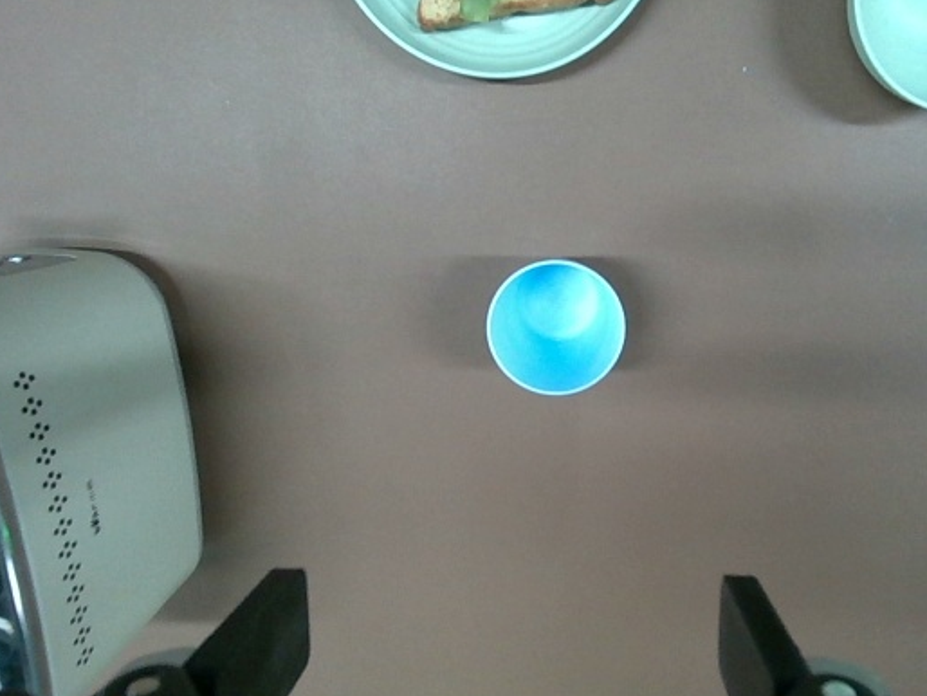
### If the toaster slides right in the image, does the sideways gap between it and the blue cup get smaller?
Yes

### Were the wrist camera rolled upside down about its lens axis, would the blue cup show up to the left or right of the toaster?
Left

